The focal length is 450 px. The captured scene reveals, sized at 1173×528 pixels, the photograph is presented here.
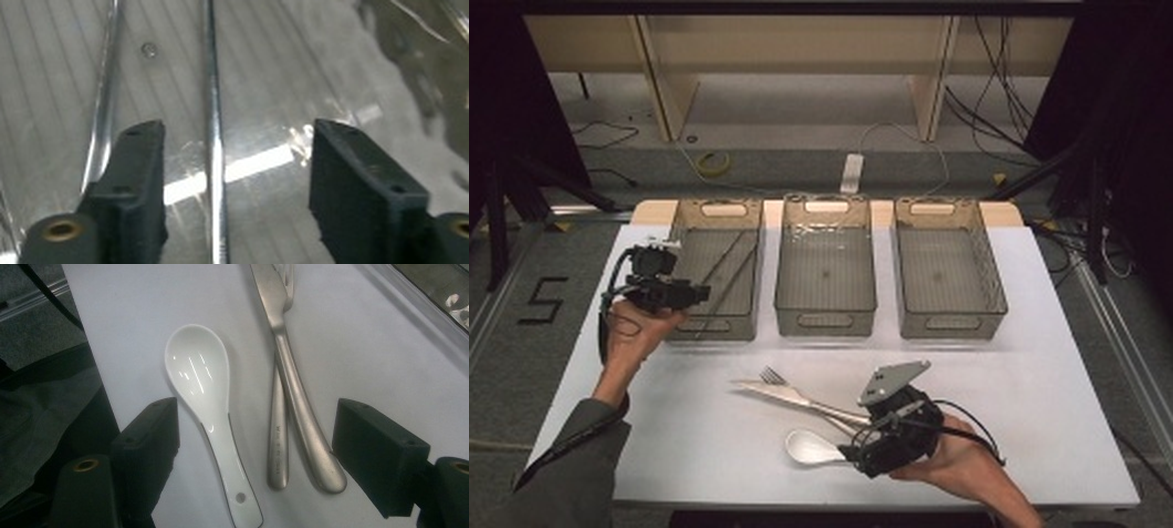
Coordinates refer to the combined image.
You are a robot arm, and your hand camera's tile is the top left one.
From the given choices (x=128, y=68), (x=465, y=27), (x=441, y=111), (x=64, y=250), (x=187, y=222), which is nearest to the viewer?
(x=64, y=250)

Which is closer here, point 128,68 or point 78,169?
point 78,169

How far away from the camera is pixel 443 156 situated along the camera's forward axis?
8.12 inches

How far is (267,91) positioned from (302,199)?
0.05 meters

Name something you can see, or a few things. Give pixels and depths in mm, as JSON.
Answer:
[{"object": "thin metal stick", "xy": [214, 134], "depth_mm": 188}]

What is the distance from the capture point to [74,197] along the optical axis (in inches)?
6.59

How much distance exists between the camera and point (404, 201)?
73mm

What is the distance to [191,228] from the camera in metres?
0.17

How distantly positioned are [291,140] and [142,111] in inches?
2.56

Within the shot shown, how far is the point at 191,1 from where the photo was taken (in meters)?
0.21

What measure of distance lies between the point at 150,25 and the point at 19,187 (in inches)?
3.62

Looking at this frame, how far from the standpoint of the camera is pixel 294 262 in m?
0.17

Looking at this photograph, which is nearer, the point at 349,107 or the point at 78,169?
the point at 78,169

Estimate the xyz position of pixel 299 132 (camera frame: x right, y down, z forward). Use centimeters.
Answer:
(2.8, 0.0, 19.6)

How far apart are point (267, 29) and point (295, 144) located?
60 mm

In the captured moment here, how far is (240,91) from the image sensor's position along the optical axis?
0.20 metres

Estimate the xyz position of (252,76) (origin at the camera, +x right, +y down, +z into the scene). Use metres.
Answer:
(0.008, -0.025, 0.203)

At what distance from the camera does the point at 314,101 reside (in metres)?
0.20
